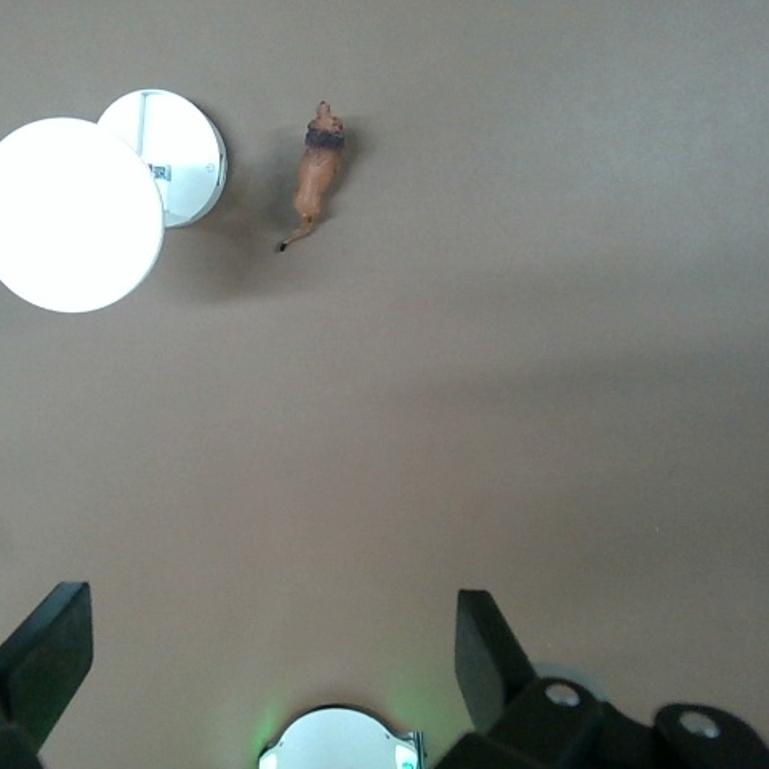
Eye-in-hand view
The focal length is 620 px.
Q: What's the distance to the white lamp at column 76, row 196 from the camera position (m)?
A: 0.379 m
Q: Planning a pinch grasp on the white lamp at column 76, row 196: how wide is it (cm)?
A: 10.7 cm
